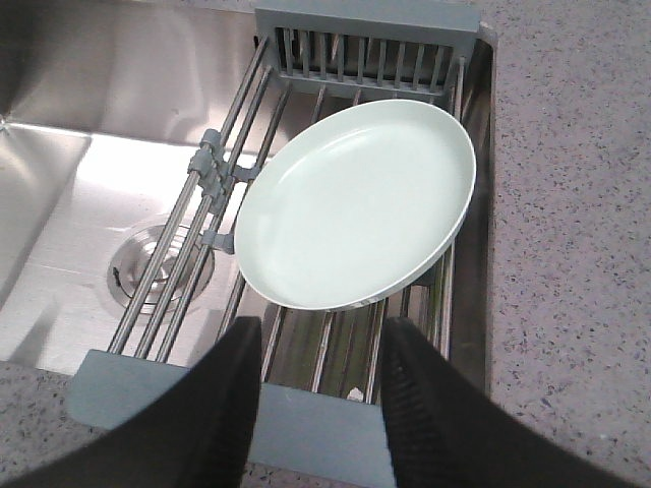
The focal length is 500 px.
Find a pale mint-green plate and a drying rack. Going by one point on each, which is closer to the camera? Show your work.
Pale mint-green plate: pixel (356, 203), depth: about 36.2 cm
Drying rack: pixel (336, 419), depth: about 23.2 cm
Depths: 23.2 < 36.2
Answer: drying rack
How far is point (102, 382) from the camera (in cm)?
25.0
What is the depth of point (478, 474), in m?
0.067
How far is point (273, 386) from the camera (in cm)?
24.5
